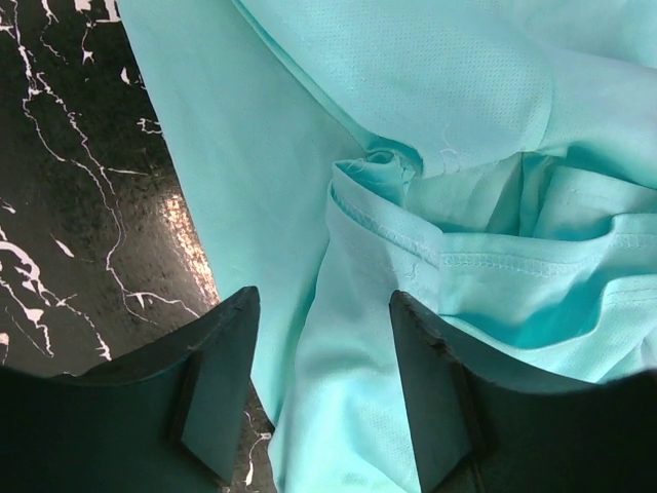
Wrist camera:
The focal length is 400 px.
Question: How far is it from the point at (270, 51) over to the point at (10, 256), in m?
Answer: 0.154 m

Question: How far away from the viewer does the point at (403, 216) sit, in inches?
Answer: 5.9 in

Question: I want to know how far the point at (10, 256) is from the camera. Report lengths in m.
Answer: 0.187 m

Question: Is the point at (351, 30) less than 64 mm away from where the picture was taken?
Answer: no

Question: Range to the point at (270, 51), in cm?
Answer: 17.1 cm

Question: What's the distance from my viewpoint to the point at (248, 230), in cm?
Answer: 19.5 cm

